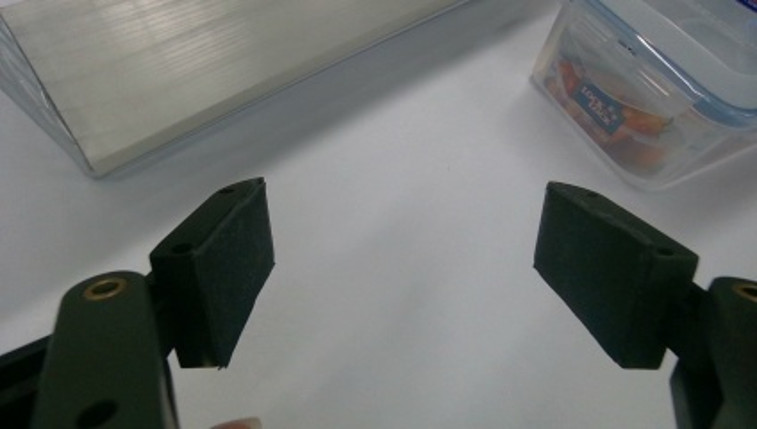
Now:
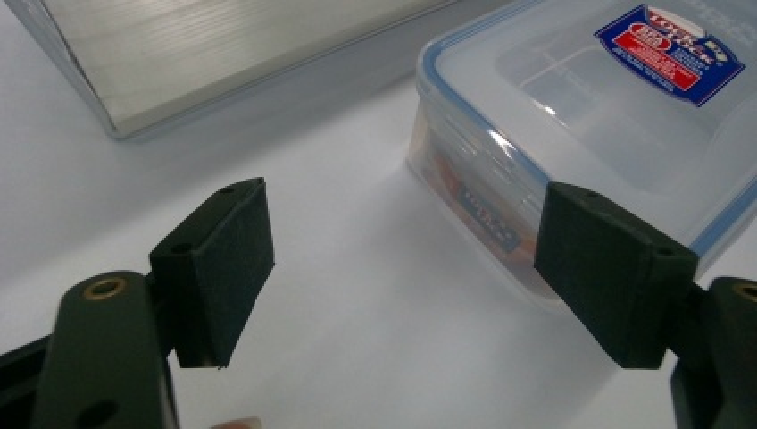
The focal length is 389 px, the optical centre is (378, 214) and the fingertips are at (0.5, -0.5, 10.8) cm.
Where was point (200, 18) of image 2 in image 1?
[177, 53]
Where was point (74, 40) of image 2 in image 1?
[50, 82]
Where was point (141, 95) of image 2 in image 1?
[118, 133]
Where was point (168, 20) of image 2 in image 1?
[143, 57]
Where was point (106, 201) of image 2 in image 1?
[87, 239]
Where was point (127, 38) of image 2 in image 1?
[102, 78]
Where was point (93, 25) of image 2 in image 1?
[69, 67]
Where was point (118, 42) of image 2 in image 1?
[93, 82]
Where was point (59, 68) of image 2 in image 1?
[29, 115]
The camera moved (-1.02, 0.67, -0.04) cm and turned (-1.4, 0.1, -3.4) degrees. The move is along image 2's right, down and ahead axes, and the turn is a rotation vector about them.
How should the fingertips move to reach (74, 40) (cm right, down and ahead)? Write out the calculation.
In image 1: (50, 82)
Lens distortion: small
Corrected for the turn = (50, 82) rotated by (1.4, -0.1, 3.4) degrees = (55, 52)
Parallax in x = 55 - 74 = -19 px
Pixels from centre = 55 - 378 = -323 px
Depth = (focal length × move right - pixels from centre × move ahead) / parallax = (389 × (-1.02) - (-323) × (-0.04)) / (-19) = (-396.78 - 12.92) / (-19) = -409.7 / (-19) = 21.6 cm
Right of the camera ≈ -17.1 cm
Down from the camera ≈ -9.8 cm
From the fingertips = (right, down, depth) - fingertips = (-17.1, -9.8, 21.6) - (0.5, -0.5, 10.8) = (-17.6, -9.3, 10.8) cm
Is that point where the fingertips would close? no
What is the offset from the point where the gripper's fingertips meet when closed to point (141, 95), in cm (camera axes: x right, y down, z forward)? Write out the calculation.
In image 1: (118, 133)
Lens distortion: small
Corrected for the turn = (118, 133) rotated by (1.4, -0.1, 3.4) degrees = (121, 107)
Parallax in x = 121 - 141 = -20 px
Pixels from centre = 121 - 378 = -257 px
Depth = (focal length × move right - pixels from centre × move ahead) / parallax = (389 × (-1.02) - (-257) × (-0.04)) / (-20) = (-396.78 - 10.28) / (-20) = -407.06 / (-20) = 20.4 cm
Right of the camera ≈ -12.6 cm
Down from the camera ≈ -6.3 cm
From the fingertips = (right, down, depth) - fingertips = (-12.6, -6.3, 20.4) - (0.5, -0.5, 10.8) = (-13.1, -5.8, 9.6) cm
Is that point where the fingertips would close? no
